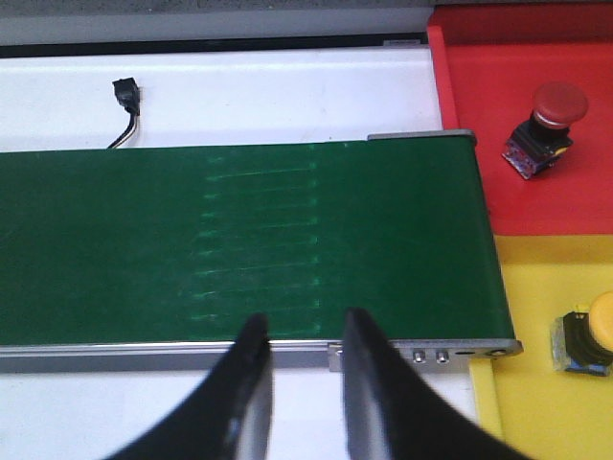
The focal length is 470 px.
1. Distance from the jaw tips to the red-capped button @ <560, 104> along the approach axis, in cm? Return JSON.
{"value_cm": 25.7}
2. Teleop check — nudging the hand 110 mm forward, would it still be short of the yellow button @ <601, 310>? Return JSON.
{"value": true}
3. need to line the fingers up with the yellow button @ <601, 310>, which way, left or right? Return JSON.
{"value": "right"}
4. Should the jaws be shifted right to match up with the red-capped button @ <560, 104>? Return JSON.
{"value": true}
